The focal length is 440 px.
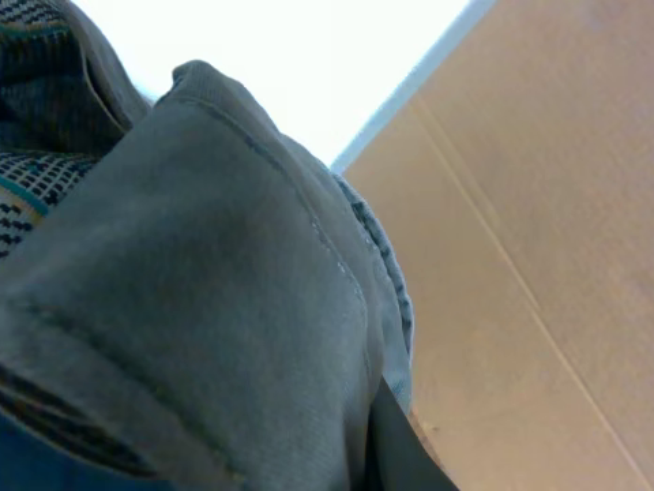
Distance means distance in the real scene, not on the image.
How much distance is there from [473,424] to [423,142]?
9.72 inches

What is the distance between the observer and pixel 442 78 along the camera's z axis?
351 millimetres

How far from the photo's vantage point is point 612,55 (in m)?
0.265

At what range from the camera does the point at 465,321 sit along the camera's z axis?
370 mm

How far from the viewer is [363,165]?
16.88 inches

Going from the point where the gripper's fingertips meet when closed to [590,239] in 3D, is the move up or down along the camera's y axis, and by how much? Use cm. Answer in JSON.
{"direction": "up", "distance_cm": 3.8}

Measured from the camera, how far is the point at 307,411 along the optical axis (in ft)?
0.247

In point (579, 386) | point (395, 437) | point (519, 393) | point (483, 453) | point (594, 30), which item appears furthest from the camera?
point (483, 453)

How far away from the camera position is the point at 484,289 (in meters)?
0.353

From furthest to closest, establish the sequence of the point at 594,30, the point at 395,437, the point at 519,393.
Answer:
the point at 519,393, the point at 594,30, the point at 395,437

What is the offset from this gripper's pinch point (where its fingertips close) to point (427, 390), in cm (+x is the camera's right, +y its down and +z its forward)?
(9.4, 10.1, 31.9)

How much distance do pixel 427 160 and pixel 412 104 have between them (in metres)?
0.050

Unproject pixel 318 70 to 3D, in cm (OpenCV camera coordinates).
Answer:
(-0.6, -13.0, 32.6)

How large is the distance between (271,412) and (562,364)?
31.1 cm

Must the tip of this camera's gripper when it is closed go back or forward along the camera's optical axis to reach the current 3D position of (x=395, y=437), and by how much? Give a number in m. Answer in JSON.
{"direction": "back", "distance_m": 0.030}

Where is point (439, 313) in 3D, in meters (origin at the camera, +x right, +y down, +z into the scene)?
(0.098, 0.059, 0.387)

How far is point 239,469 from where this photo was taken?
64 mm

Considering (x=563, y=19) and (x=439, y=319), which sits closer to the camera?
(x=563, y=19)

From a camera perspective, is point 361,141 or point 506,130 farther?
point 361,141

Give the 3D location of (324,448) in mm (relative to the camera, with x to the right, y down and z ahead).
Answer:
(0, 34, 75)

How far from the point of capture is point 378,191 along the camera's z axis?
1.370 feet

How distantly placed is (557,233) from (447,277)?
98mm

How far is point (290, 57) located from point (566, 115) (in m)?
0.187

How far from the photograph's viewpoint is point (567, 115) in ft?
0.946

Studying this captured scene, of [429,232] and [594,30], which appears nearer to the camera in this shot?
[594,30]

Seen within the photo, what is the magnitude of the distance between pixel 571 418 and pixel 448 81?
0.883 feet

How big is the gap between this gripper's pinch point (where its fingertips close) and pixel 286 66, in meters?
0.265
